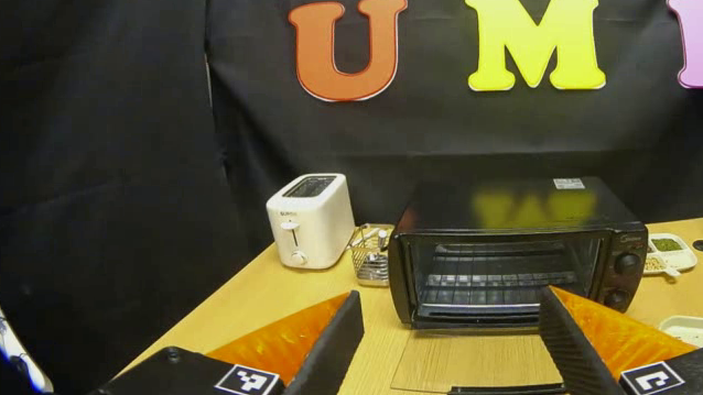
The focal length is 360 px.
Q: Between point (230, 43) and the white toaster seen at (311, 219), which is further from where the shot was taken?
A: Point (230, 43) is deeper.
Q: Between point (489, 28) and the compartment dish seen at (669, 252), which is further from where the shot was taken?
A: Point (489, 28) is deeper.
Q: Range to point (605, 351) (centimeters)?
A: About 7.9 cm from the camera.
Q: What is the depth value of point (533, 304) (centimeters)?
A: 41.4 cm from the camera.
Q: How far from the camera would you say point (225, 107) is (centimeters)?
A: Looks like 87.3 cm.
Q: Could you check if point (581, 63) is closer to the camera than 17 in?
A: Nope
